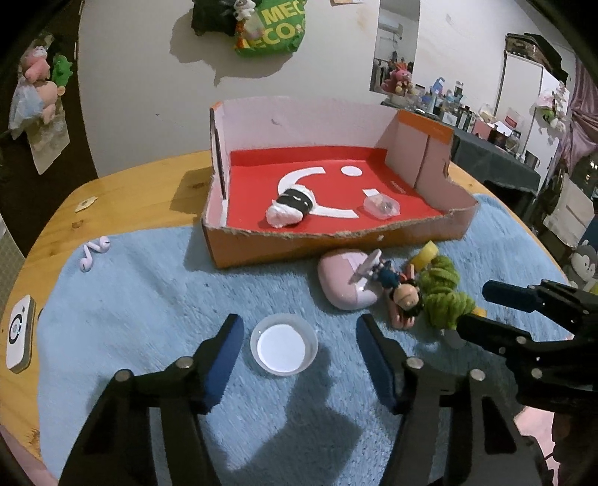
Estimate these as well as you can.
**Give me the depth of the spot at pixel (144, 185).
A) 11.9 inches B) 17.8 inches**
A

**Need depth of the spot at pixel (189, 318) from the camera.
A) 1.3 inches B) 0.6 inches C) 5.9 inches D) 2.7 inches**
C

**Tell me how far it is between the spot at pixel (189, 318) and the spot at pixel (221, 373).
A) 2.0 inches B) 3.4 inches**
B

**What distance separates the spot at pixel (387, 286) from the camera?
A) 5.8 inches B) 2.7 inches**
A

